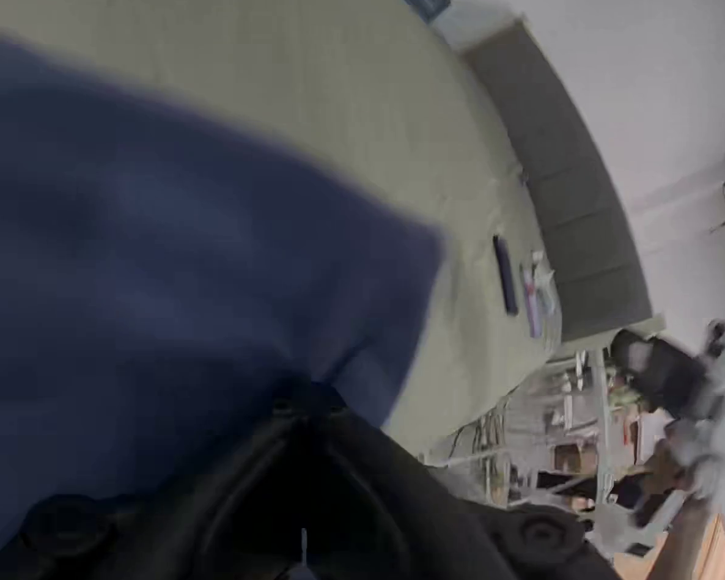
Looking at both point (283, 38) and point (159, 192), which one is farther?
point (283, 38)

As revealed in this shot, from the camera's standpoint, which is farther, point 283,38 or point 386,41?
point 386,41

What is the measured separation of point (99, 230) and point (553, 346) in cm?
98.2

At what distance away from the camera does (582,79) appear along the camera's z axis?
143.8cm

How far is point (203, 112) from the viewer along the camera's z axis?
16.3cm

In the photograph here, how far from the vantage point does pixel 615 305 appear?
2.724 ft

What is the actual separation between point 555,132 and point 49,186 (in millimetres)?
1207

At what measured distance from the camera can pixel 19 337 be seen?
8.0 cm

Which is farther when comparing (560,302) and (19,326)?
(560,302)

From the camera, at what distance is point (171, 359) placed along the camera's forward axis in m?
0.125

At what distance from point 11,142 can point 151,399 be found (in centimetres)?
11.8

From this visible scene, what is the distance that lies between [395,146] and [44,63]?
334mm

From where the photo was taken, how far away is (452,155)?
535 mm

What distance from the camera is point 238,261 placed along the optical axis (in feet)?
0.509

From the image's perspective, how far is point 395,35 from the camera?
534mm

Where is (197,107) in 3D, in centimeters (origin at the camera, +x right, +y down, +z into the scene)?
(-9.1, -10.1, 16.0)

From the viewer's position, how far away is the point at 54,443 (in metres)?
0.084

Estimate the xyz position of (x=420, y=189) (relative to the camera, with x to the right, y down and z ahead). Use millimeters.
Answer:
(68, -113, 382)

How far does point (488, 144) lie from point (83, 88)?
0.870 m

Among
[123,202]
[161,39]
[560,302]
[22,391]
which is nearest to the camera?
[22,391]

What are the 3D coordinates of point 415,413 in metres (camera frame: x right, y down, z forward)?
(0.047, 0.105, 0.284)

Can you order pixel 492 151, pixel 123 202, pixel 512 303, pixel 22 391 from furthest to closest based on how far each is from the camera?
pixel 492 151, pixel 512 303, pixel 123 202, pixel 22 391

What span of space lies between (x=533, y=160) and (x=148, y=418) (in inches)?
45.29
